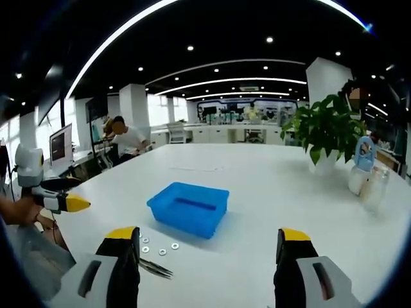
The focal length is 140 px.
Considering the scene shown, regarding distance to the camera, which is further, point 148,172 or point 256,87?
point 256,87

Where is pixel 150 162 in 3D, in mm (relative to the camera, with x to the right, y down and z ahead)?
(-339, -3, 762)

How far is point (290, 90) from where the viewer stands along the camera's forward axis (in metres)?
3.951

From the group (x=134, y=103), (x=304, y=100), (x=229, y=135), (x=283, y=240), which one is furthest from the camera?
(x=304, y=100)

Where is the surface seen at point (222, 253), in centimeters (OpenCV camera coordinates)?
(2.8, 16.9, 21.2)

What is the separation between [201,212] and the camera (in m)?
0.327

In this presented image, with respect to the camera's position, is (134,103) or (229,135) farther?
(134,103)

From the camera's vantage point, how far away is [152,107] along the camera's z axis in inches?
183.60

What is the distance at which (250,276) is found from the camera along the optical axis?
0.157m

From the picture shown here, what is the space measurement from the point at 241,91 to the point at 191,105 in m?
2.108

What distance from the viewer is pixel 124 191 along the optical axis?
0.449 metres

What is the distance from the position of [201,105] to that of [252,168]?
5.177 metres

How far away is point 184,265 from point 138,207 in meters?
0.238

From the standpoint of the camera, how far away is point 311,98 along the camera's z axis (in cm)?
204.9

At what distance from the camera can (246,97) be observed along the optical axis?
459.4 cm

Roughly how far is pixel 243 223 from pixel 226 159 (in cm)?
47.8

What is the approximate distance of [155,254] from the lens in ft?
0.680
